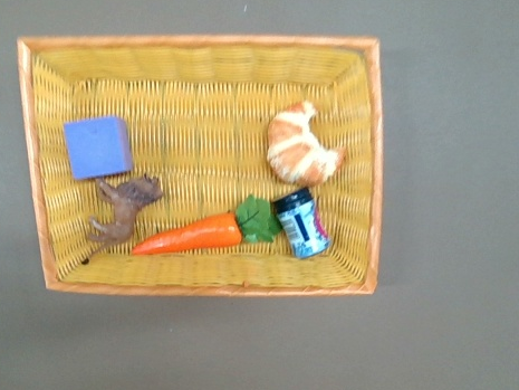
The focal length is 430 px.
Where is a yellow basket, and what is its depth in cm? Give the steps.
Location: (196, 97)
Edges: (30, 165), (382, 165)
Span in the image = 382 - 30 = 352 px
Actual span ≈ 39.3 cm
Depth = focal length * actual span / span in the image = 430 * 39.3 / 352 = 48.0 cm
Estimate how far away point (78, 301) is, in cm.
56.7
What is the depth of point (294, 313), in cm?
56.7
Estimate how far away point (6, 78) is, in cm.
52.7
